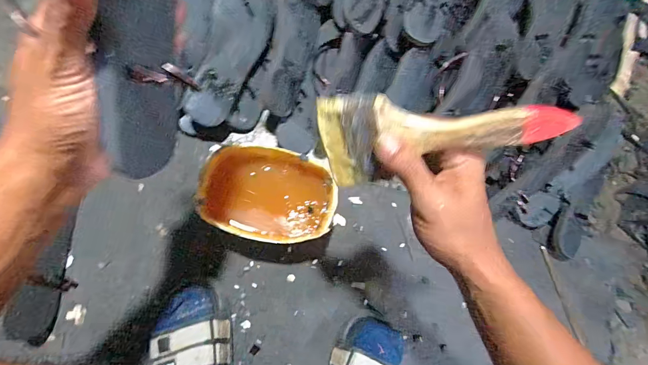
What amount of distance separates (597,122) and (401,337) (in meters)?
0.605

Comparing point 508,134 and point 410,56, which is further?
point 410,56

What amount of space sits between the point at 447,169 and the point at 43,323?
57.5 cm

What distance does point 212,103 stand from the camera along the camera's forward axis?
0.499 m

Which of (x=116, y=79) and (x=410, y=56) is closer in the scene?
(x=116, y=79)

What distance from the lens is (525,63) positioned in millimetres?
513

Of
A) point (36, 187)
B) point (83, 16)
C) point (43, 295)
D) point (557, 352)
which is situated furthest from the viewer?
point (43, 295)

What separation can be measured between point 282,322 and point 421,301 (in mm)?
244

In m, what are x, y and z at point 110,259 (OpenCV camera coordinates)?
(-0.328, 0.118, 0.491)

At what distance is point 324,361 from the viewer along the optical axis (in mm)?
506

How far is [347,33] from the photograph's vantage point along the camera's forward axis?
1.720 ft

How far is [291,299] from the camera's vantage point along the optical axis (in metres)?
0.521

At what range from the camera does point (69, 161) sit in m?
0.200

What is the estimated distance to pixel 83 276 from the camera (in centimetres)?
48.1

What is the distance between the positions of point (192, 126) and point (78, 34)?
363 millimetres

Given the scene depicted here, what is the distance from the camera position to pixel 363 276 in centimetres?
54.1

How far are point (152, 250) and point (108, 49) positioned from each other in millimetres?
392

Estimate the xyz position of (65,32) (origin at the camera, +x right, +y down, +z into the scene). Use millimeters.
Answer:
(-133, -77, 166)

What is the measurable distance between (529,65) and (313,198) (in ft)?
1.309

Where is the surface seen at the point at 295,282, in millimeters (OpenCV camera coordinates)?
(-46, 164, 526)

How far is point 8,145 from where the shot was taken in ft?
0.615

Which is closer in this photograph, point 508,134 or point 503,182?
point 508,134

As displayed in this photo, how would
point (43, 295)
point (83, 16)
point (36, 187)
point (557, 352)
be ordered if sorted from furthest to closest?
point (43, 295) > point (557, 352) > point (36, 187) > point (83, 16)
